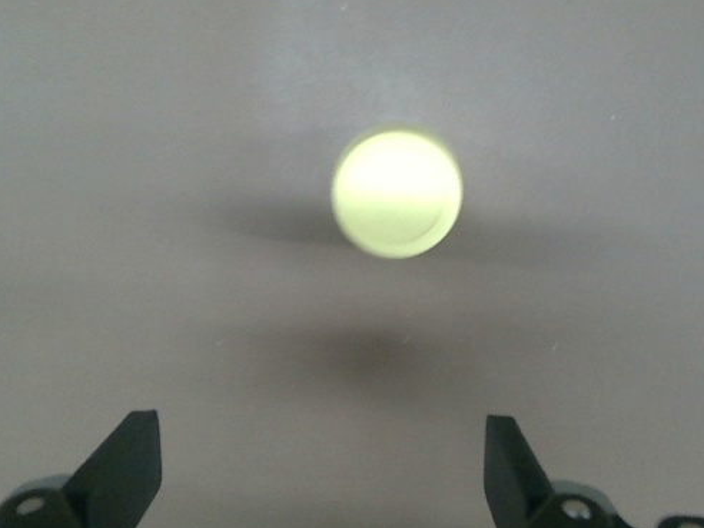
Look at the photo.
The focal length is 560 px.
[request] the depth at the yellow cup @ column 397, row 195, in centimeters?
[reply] 24.2 cm
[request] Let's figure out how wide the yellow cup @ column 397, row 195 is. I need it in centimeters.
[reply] 5.8 cm
